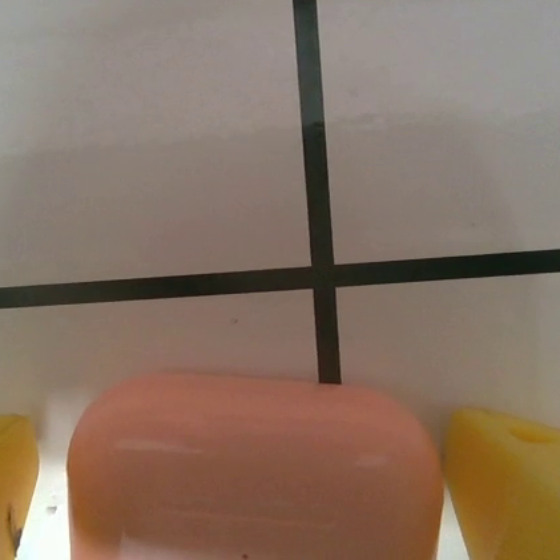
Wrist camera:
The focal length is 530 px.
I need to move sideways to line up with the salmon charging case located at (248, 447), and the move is 0.1 centimetres right.
